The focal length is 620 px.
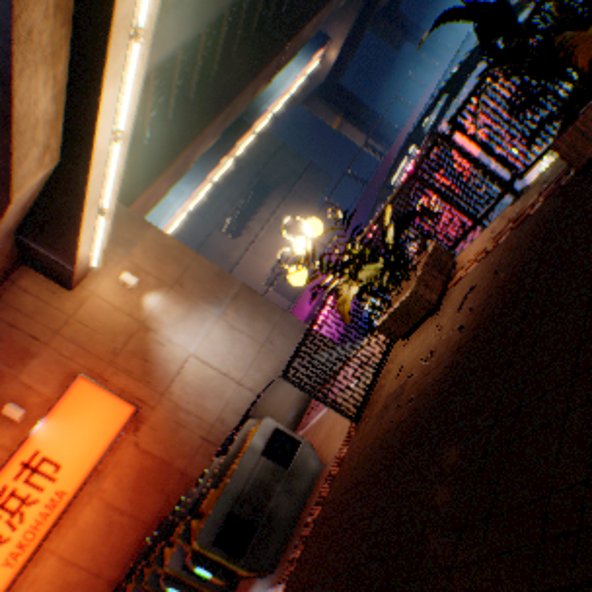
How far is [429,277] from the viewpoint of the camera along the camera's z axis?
8.02 meters

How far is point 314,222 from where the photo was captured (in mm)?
9301

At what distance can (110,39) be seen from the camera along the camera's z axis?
1115cm

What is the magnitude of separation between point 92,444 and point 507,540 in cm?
1350

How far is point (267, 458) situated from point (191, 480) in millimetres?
8120

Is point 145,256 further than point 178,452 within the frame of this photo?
Yes

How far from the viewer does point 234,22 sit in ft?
93.3

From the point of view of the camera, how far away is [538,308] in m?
4.94

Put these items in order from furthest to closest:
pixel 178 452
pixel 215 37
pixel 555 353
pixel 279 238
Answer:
pixel 279 238
pixel 215 37
pixel 178 452
pixel 555 353

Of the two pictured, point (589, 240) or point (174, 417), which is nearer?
point (589, 240)

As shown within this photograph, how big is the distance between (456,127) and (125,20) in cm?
631

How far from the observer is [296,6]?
34024 millimetres

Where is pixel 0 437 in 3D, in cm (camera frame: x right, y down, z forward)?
(-653, 331, 1486)

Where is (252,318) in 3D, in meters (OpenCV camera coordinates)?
(-1.17, 0.78, 18.93)

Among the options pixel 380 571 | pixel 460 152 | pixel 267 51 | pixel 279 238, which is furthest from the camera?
pixel 279 238

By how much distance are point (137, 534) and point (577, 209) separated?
12774mm

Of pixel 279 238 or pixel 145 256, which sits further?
pixel 279 238

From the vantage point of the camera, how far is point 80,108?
12.5 metres

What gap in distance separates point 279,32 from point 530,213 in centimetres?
2832

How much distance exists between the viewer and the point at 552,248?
216 inches

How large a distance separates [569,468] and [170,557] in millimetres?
7190

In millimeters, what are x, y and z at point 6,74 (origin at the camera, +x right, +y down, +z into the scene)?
(-4219, -3206, 10574)

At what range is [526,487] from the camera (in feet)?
11.3
